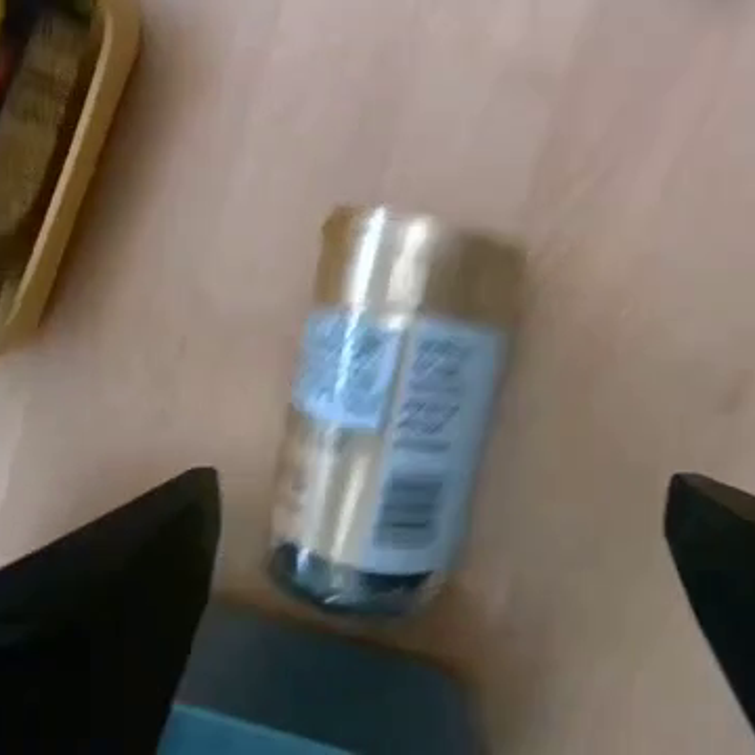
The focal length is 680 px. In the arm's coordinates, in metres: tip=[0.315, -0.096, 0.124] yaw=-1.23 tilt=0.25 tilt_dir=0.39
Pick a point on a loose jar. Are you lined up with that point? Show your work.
Loose jar: pixel (380, 410)
Where the gripper would land: (407, 430)
Error right in the image ≈ -0.007 m
Error up in the image ≈ 0.006 m
Image right, in the arm's axes = (cos(yaw), sin(yaw)) = (cos(-1.23), sin(-1.23)) = (0.334, -0.942)
Image up, in the arm's axes = (-sin(yaw), cos(yaw)) = (0.942, 0.334)
Move = error right · image right + error up · image up = -0.007 · (0.334, -0.942) + 0.006 · (0.942, 0.334) = (0.003, 0.009) m
New position = tip + move = (0.315, -0.096) + (0.003, 0.009) = (0.318, -0.087) m
Length of the move = √(0.003² + 0.009²) = 0.009 m
Lined up (within 0.02 m)? 0.009 < 0.02, so yes
